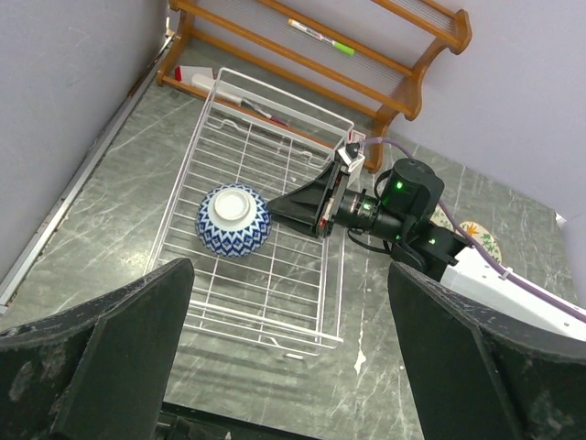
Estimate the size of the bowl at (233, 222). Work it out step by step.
Actual size ≈ 10.6 cm
Opposite edges: (196, 220), (270, 220)
Size in pixels = 270 - 196 = 74 px
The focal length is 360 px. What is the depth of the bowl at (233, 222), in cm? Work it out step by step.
Distance from the camera = focal length × actual size / size in pixels = 360 × 10.6 / 74 = 51.6 cm
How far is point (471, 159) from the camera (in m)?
0.95
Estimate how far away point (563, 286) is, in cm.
89.1
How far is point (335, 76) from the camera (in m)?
0.67
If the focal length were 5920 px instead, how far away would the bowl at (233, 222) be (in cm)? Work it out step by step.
Distance from the camera = focal length × actual size / size in pixels = 5920 × 10.6 / 74 = 848.0 cm
